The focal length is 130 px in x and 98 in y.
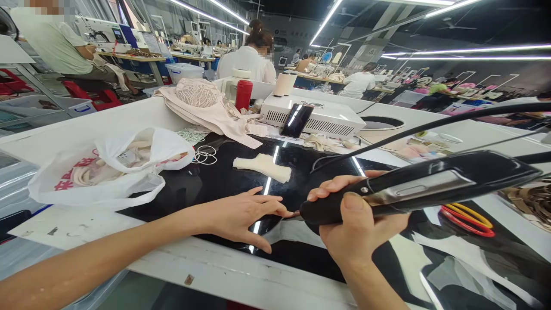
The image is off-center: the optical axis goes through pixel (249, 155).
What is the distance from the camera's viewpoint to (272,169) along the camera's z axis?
1.125 feet

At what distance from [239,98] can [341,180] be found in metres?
0.58

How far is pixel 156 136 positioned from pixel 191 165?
0.17 metres

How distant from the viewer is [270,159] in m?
0.37

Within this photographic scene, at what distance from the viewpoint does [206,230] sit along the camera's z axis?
0.19 metres

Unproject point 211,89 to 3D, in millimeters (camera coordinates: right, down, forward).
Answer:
(-108, -249, 379)

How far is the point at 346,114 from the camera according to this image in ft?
1.78

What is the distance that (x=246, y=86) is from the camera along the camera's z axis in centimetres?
53.9

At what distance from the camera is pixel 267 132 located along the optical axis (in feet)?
1.64

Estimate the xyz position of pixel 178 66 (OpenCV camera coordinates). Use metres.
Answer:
(-1.028, -1.729, 1.956)

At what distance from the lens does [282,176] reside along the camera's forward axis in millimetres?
331

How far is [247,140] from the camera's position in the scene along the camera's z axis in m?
0.44

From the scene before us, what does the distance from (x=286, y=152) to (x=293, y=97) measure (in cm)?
40.9

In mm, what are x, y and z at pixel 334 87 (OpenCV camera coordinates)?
(1827, -1901, 2836)

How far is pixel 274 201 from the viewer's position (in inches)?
9.09

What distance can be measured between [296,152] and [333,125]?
22.8cm
